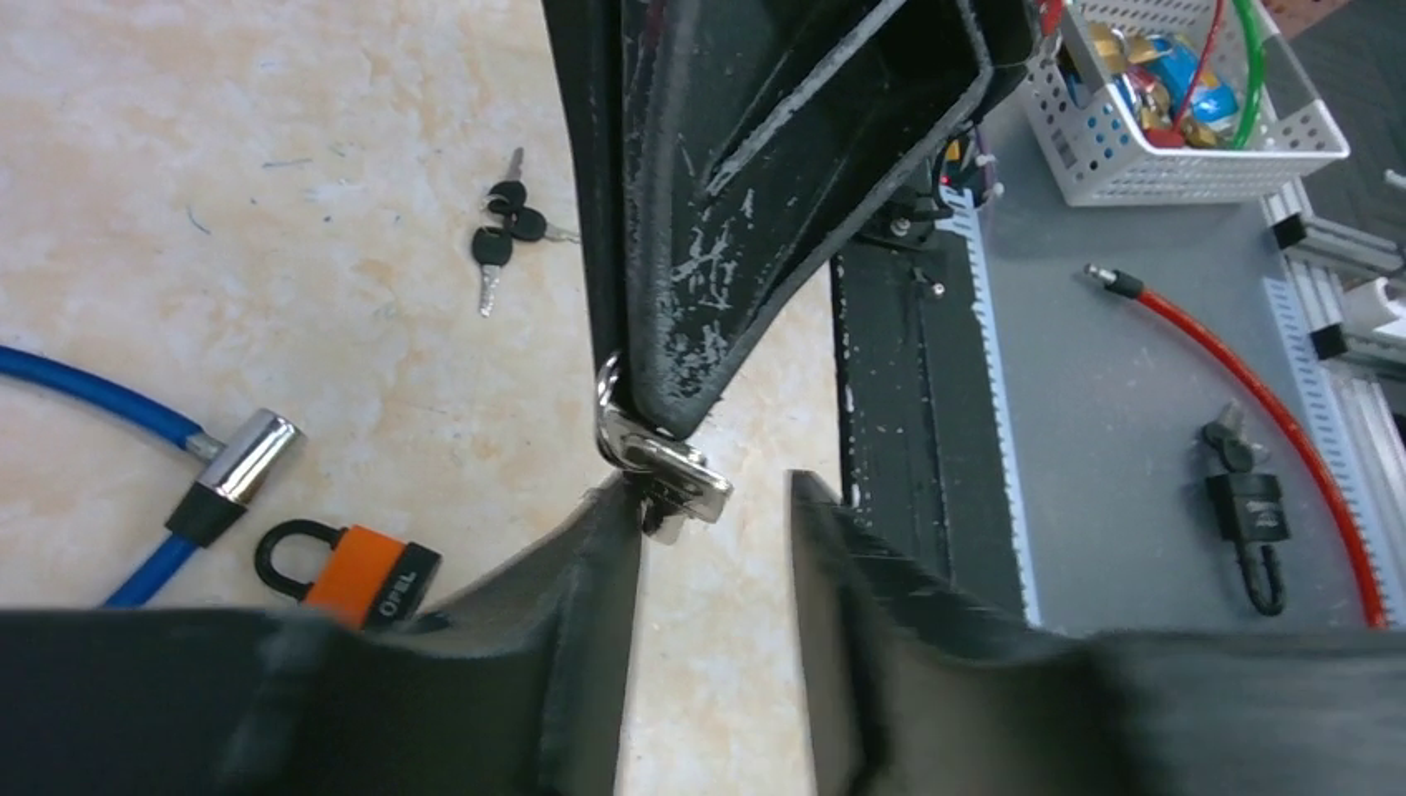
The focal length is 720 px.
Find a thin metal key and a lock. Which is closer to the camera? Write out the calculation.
Thin metal key: pixel (489, 247), depth ≈ 40.1 cm
Lock: pixel (368, 589), depth ≈ 30.4 cm
Depths: 30.4 < 40.1
Closer: lock
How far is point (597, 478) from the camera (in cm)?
38.0
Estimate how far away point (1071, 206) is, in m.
0.613
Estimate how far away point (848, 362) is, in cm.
46.6
